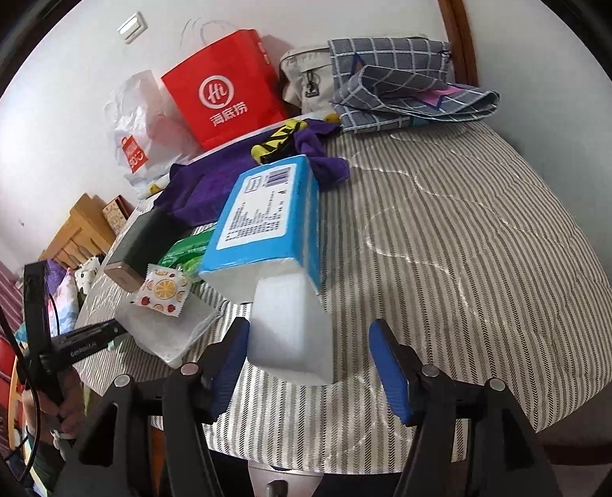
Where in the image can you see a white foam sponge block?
(289, 327)

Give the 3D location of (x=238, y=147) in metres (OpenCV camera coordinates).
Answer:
(-0.141, -0.213, 0.463)

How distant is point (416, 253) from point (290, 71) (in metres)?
0.469

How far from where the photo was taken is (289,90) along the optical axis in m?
0.465

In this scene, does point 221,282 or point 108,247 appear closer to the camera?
point 221,282

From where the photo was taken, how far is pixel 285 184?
0.229 meters

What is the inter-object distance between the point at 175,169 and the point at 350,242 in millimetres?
486

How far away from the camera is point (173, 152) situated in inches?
20.69

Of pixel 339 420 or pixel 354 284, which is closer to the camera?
pixel 339 420

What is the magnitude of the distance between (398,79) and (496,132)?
0.693 ft

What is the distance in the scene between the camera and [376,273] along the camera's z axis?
201mm

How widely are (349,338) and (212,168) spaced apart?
1.533 feet

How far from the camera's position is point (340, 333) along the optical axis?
17.8cm

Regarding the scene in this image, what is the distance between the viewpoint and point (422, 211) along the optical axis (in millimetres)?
230

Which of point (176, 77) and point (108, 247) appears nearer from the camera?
point (176, 77)

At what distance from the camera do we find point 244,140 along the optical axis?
45.7 cm

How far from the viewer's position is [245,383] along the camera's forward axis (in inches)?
6.82

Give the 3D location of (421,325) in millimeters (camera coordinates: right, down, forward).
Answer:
(86, 57, 159)
